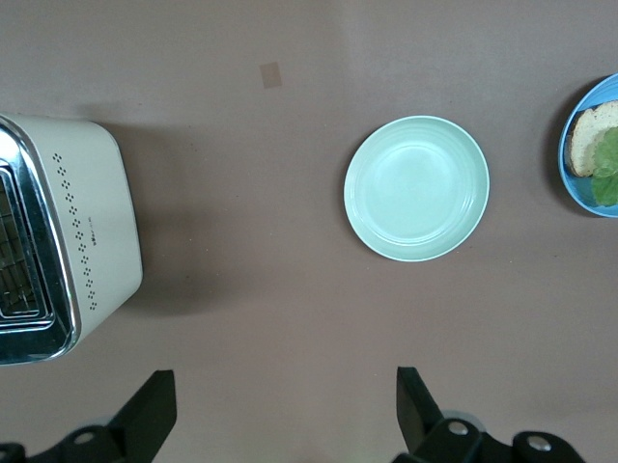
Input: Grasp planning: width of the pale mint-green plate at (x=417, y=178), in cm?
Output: Around 20.0 centimetres
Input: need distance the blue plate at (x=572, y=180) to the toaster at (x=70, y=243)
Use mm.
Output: Around 633 millimetres
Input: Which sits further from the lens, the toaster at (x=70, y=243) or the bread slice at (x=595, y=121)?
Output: The bread slice
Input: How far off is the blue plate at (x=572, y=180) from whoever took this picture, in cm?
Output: Around 52.4 centimetres
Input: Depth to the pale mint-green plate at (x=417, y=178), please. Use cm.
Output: Around 52.0 centimetres
